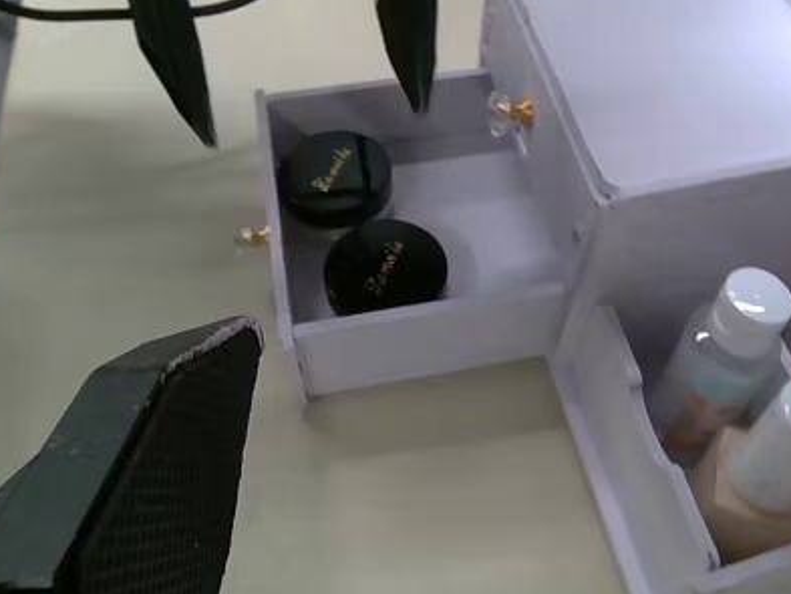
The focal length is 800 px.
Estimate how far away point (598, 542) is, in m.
0.31
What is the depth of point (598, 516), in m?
0.32
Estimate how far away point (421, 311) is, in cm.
30.2
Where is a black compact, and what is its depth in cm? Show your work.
Pixel: (385, 264)
Opposite edges: (325, 273), (446, 253)
Size in the image = sqrt((446 - 325)^2 + (273 - 253)^2) = 123 px
True size ≈ 5.1 cm
Depth = focal length * true size / size in the image = 800 * 5.1 / 123 = 33.2 cm
